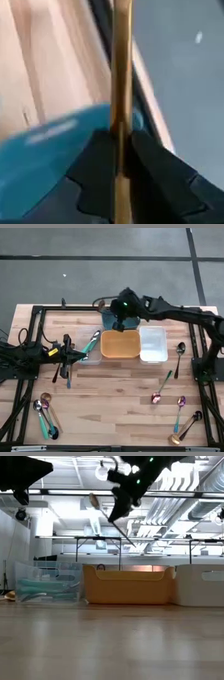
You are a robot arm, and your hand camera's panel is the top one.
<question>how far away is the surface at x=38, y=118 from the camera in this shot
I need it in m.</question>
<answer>0.346 m.</answer>
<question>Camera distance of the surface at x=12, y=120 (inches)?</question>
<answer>13.2 in.</answer>
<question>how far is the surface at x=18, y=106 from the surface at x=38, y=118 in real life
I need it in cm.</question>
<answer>2.3 cm.</answer>
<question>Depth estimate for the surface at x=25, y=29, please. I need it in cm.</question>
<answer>37.4 cm.</answer>
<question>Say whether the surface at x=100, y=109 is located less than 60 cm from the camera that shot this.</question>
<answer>Yes.</answer>
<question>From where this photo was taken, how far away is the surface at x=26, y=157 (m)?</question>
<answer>0.284 m.</answer>
